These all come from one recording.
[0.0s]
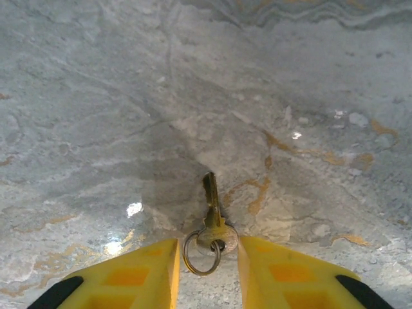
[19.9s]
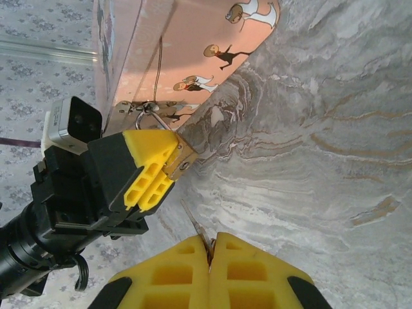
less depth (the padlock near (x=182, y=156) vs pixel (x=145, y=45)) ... Pixel (x=145, y=45).
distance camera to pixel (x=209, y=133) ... 24.4 cm.
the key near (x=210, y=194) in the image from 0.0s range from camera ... 8.7 cm.
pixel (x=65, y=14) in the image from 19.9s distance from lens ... 63.2 cm.
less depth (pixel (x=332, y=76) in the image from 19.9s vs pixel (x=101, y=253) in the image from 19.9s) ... Pixel (x=332, y=76) in the image from 19.9s.
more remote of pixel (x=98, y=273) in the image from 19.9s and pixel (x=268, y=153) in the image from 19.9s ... Pixel (x=98, y=273) in the image from 19.9s.
